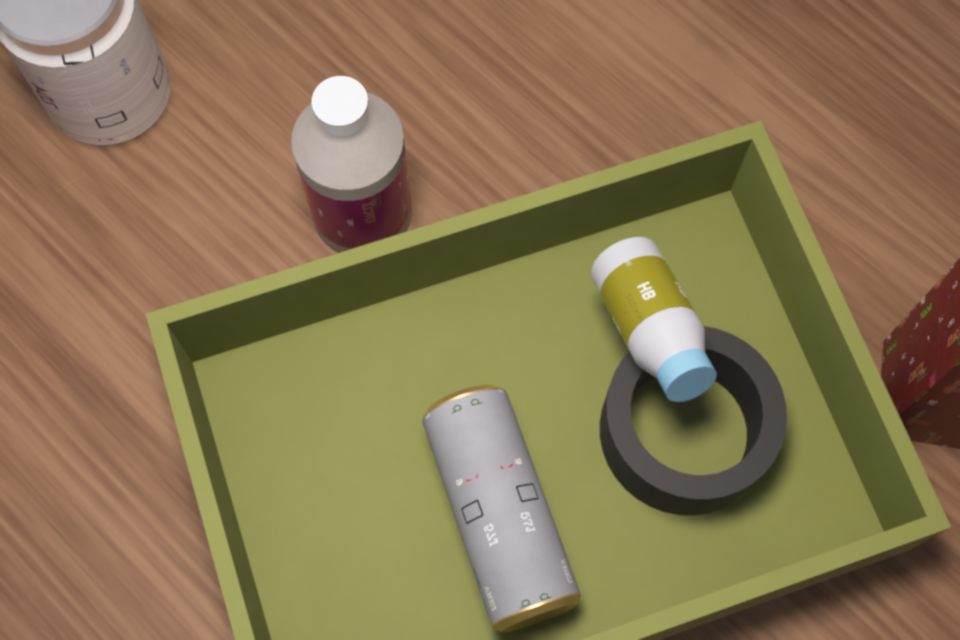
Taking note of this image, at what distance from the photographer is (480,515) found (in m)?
0.725

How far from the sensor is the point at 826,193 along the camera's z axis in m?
0.849

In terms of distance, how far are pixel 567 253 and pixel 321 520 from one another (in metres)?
0.228

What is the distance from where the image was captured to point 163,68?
33.43 inches

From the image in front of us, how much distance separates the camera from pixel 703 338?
2.375 feet

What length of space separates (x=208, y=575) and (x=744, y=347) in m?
0.342

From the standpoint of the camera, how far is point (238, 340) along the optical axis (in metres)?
0.799

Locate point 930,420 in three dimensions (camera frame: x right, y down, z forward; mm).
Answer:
(260, 58, 750)

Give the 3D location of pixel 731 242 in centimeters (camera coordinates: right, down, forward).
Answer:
(16.1, -5.0, 83.4)

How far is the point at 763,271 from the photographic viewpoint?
828 millimetres

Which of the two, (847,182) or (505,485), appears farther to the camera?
(847,182)

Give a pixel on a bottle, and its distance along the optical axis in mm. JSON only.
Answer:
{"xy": [654, 317], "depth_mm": 718}

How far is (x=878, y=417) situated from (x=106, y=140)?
51.1 centimetres

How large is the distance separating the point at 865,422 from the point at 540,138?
0.280 metres

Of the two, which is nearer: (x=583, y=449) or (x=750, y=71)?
(x=583, y=449)

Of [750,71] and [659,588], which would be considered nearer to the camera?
[659,588]

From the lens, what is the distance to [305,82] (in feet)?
2.876

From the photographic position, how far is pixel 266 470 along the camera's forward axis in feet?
2.572
